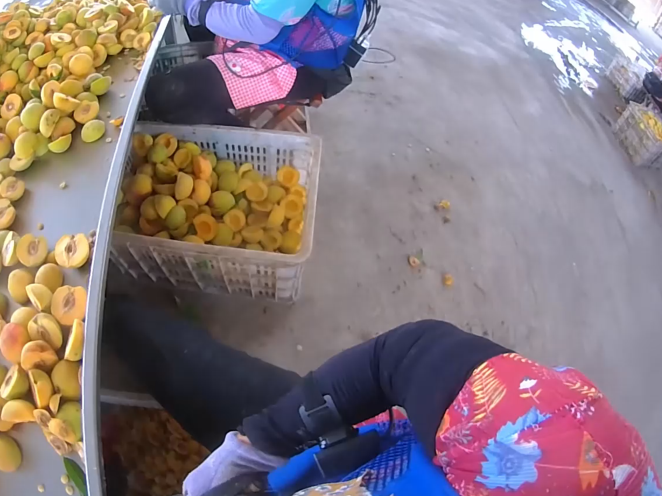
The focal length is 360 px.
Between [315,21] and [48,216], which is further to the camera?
[315,21]

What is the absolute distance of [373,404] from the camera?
0.327 m

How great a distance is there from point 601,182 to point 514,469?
188.0cm

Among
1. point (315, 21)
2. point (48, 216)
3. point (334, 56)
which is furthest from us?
point (334, 56)

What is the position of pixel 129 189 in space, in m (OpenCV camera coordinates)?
(-0.488, -0.141, 0.760)

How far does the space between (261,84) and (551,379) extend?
0.849m

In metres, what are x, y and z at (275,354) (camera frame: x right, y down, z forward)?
(-0.137, 0.271, 0.867)

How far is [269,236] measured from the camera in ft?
2.972

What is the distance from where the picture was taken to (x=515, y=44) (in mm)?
2072

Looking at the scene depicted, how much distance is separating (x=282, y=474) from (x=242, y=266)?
466 millimetres

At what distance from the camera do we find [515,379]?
0.182m

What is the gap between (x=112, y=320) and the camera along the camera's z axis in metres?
0.820

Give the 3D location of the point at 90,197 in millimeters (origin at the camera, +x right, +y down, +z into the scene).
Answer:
(-441, -93, 547)

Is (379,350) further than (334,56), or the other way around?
(334,56)

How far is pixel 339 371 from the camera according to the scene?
0.339 meters

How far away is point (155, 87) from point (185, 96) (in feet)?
0.280

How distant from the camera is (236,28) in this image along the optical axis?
0.681m

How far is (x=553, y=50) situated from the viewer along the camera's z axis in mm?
2275

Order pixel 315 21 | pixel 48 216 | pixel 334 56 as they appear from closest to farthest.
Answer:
1. pixel 48 216
2. pixel 315 21
3. pixel 334 56

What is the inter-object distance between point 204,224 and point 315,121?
0.691 m

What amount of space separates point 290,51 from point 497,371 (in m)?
0.834

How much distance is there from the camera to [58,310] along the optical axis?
412 millimetres
